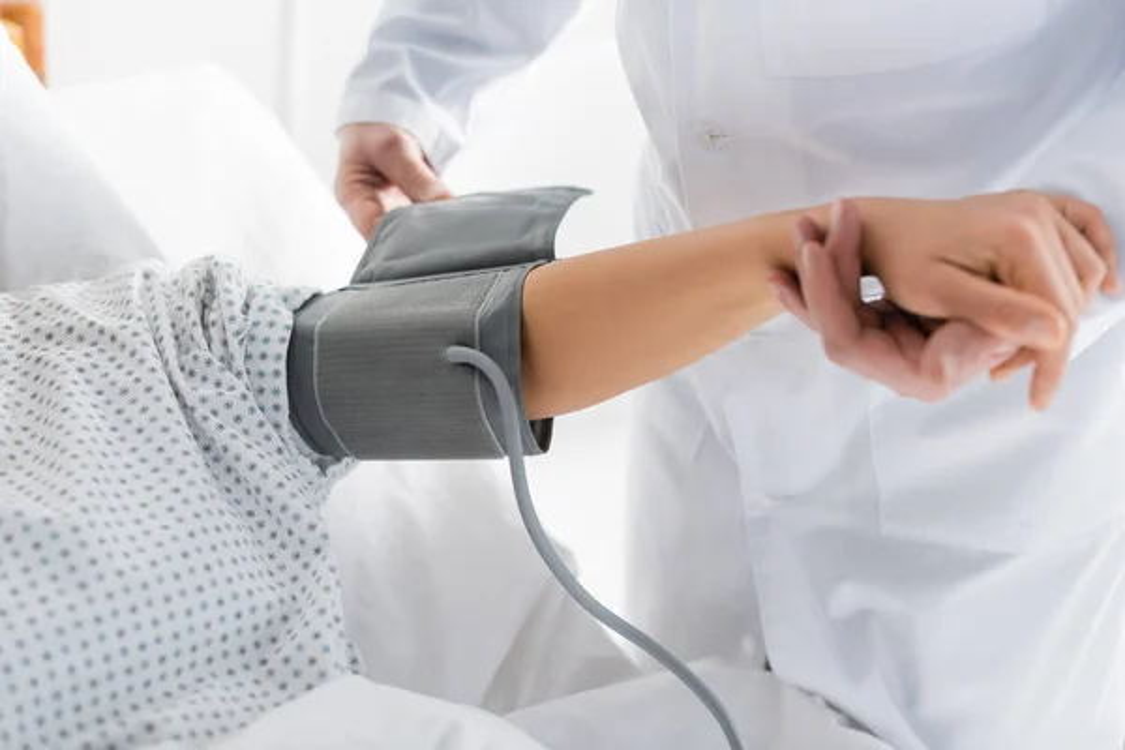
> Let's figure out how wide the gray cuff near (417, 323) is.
Around 5.4 inches
